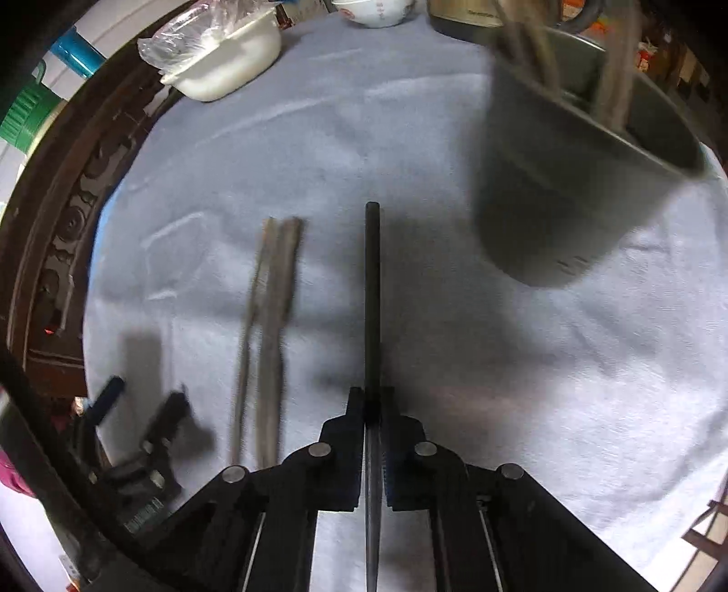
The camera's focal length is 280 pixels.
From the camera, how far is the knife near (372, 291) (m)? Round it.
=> 0.13m.
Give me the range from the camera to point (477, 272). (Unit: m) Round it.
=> 0.13m, roughly.
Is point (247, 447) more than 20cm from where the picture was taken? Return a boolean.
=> False
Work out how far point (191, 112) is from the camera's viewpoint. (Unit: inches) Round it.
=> 10in, roughly.
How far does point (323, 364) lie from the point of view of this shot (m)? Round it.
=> About 0.14m.
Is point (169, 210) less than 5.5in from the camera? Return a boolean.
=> False
